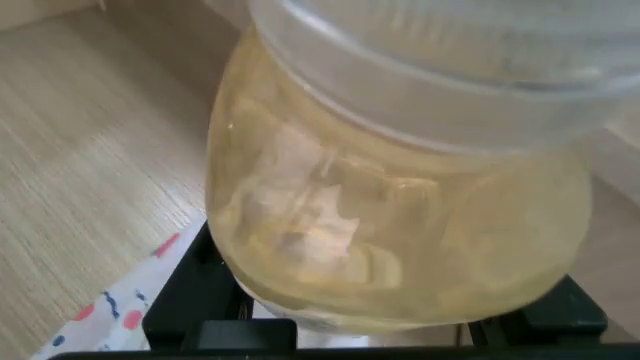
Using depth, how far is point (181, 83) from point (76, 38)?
14.9 cm

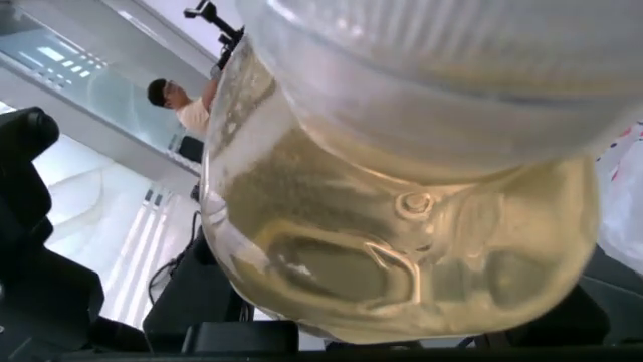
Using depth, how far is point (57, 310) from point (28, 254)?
4.4 cm

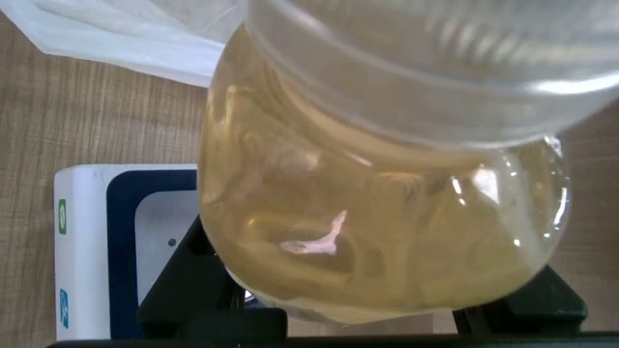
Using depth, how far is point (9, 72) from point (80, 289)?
13.1 cm

